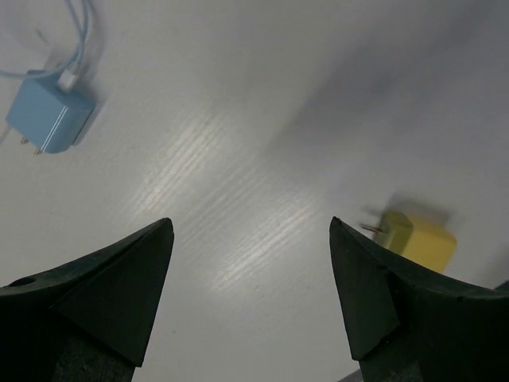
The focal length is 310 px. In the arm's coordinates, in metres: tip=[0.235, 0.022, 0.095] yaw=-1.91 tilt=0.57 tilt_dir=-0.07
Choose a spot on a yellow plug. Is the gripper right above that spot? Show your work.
Yellow plug: pixel (417, 239)
Where the gripper would land: (274, 177)
Gap right in the picture ≈ 0.098 m
Gap up in the picture ≈ -0.030 m
Picture right, in the arm's axes = (cos(yaw), sin(yaw)) = (cos(-1.91), sin(-1.91)) = (-0.333, -0.943)
Picture up, in the arm's axes = (-sin(yaw), cos(yaw)) = (0.943, -0.333)
Move = gap right · picture right + gap up · picture up = 0.098 · (-0.333, -0.943) + (-0.030) · (0.943, -0.333) = (-0.061, -0.082) m
Goal = tip + move = (0.235, 0.022) + (-0.061, -0.082) = (0.174, -0.060) m
Length of the move = √((-0.061)² + (-0.082)²) = 0.102 m
Lined up (within 0.02 m)? 0.102 ≥ 0.02, so no
